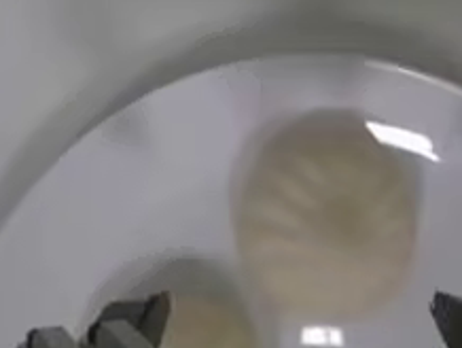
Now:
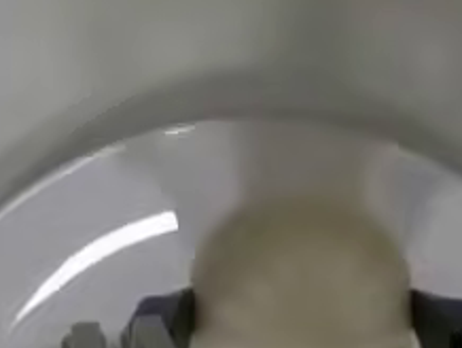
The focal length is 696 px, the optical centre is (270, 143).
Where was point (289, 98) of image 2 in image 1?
[338, 43]
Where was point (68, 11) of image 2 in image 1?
out of view
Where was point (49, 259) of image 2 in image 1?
[106, 193]
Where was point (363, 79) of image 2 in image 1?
[410, 26]
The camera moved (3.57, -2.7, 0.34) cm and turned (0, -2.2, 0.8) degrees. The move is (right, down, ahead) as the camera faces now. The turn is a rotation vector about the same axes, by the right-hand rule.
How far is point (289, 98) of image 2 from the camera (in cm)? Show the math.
Match in image 1: (338, 43)
Lens distortion: small
Corrected for the turn = (338, 43) rotated by (0, 2.2, -0.8) degrees = (364, 41)
Shift in x = 364 - 289 = 75 px
Pixels from centre = 364 - 270 = 94 px
Depth = (focal length * move right - pixels from centre * move ahead) / shift = (696 * 3.57 - 94 * 0.34) / 75 = (2484.72 - 31.96) / 75 = 2452.76 / 75 = 32.7 cm
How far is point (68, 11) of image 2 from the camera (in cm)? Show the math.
Match in image 1: out of view, so can't triangulate
Depth by eye ~ 31.9 cm
